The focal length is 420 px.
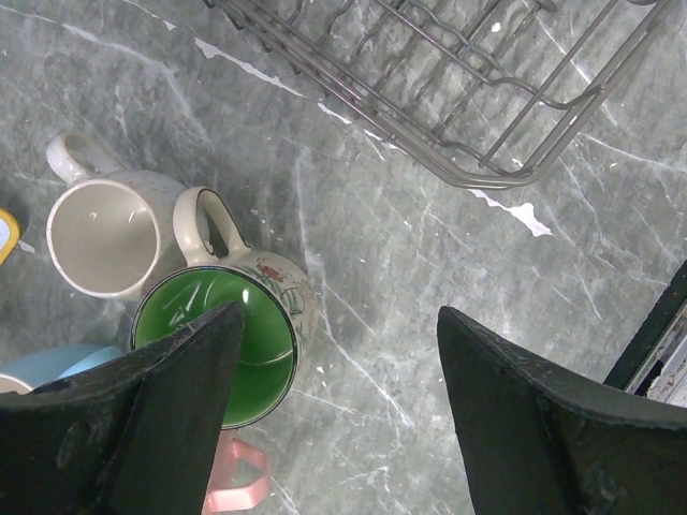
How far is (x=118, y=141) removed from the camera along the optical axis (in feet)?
1.149

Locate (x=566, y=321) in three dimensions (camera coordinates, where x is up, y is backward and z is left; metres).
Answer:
(-0.050, -0.343, -0.184)

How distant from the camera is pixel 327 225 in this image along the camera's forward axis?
13.66 inches

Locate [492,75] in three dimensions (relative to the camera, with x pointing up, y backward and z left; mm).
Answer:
(145, -327, -117)

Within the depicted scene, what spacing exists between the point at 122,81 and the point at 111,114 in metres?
0.029

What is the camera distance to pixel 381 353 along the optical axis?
0.355m

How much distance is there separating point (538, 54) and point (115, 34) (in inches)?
13.37

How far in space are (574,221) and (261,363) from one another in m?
0.279

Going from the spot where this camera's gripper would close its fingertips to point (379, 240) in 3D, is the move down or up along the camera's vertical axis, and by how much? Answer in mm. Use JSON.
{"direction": "up", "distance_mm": 35}

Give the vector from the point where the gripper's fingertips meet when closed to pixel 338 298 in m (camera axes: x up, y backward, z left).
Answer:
(-0.013, -0.204, 0.004)

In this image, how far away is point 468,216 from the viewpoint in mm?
339

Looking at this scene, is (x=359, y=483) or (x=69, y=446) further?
(x=359, y=483)

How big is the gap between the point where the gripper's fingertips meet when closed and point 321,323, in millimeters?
210

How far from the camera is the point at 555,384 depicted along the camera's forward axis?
8.3cm

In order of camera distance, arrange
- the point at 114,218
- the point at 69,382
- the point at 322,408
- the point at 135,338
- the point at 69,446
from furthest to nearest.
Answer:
the point at 322,408, the point at 114,218, the point at 135,338, the point at 69,382, the point at 69,446

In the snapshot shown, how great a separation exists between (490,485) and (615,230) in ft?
1.006

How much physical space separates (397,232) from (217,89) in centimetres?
18.7

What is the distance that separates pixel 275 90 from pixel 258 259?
141mm

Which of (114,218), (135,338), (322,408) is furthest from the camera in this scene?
(322,408)

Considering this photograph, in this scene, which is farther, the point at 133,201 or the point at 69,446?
the point at 133,201

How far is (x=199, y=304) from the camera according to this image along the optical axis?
32.2cm

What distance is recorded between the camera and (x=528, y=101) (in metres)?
0.327

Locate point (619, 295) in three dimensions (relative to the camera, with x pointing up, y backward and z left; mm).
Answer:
(-29, -338, -226)

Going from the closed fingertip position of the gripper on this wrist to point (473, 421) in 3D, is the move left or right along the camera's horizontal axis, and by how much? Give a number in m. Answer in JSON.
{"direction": "right", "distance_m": 0.034}

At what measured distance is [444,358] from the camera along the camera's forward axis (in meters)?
0.147

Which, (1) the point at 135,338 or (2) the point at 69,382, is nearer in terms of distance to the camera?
(2) the point at 69,382

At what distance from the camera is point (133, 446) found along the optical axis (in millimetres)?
72
